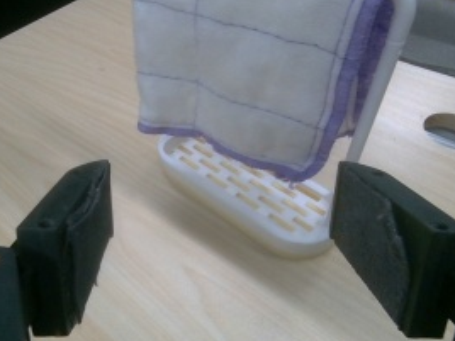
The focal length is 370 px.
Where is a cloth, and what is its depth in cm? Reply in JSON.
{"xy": [262, 27], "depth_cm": 17.9}
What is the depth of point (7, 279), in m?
0.060
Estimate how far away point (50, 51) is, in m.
0.493
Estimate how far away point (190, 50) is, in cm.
21.4
